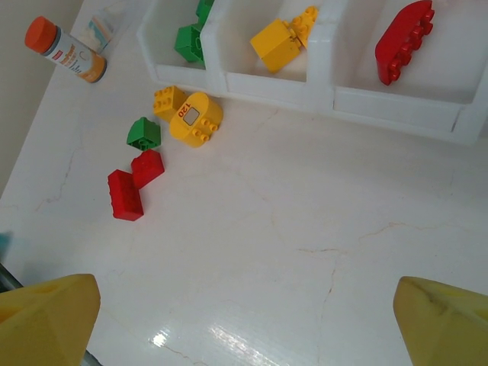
Tell me how far into the scene the green lego at (145, 133) sits, measured from the camera.
38.2 centimeters

Work out how far the gripper fingertips are from the square yellow brick at (277, 45).
27.8 centimeters

if the hand moves 30 centimeters straight ahead, does it still fall short of the white tray at (346, 36)
Nope

